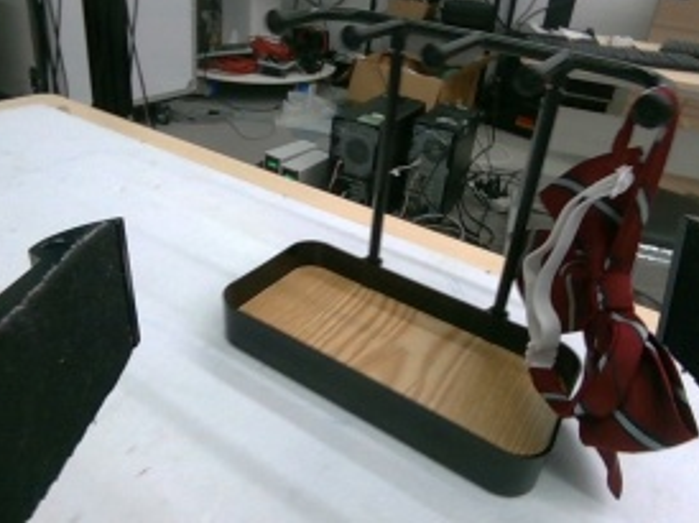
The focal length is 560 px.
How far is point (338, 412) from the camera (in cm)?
29.8
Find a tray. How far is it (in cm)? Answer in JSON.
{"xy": [406, 353], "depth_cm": 33.2}
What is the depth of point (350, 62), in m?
3.238
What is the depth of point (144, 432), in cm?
27.5
